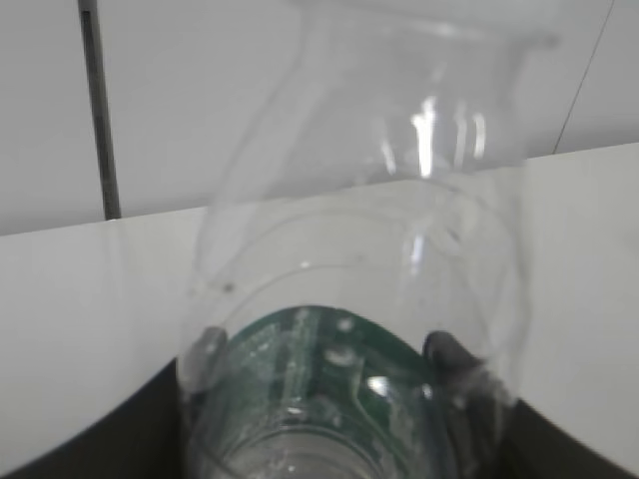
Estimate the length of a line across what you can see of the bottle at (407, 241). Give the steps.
Actual size ≈ 19.8 cm
Opposite edges: (203, 226), (524, 250)
Size in the image = √((524 - 203)² + (250 - 226)²) = 322 px
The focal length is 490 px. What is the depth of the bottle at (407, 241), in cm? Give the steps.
Depth = focal length × actual size / size in the image = 490 × 19.8 / 322 = 30.1 cm
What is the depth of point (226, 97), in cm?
28.4
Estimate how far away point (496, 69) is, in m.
0.386
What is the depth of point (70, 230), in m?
0.265
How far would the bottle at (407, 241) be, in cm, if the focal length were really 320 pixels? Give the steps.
Depth = focal length × actual size / size in the image = 320 × 19.8 / 322 = 19.7 cm
